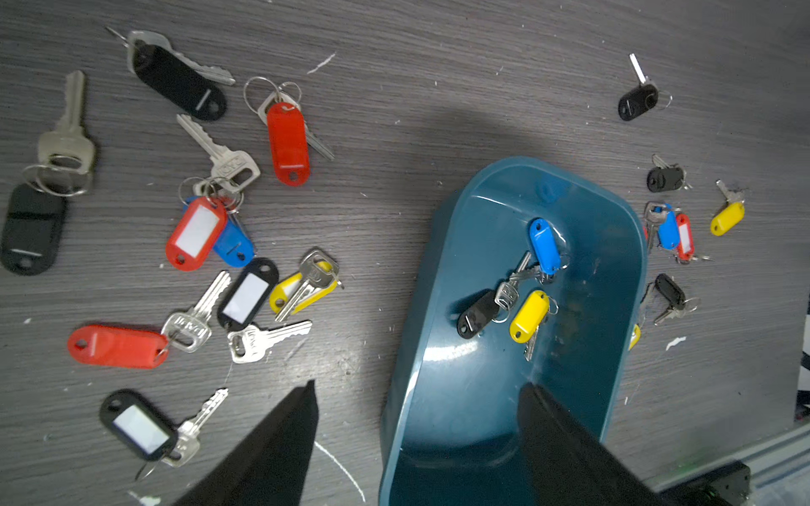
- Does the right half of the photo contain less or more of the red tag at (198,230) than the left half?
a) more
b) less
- b)
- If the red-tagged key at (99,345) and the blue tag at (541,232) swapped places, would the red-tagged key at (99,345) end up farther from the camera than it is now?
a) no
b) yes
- b)
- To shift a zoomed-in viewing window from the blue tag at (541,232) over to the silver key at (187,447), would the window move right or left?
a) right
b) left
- b)
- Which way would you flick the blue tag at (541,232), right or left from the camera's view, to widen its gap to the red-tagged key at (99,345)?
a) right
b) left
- a)
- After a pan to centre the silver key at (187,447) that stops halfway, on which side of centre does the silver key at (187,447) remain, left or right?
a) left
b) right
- a)
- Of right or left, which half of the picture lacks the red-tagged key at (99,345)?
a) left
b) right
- b)
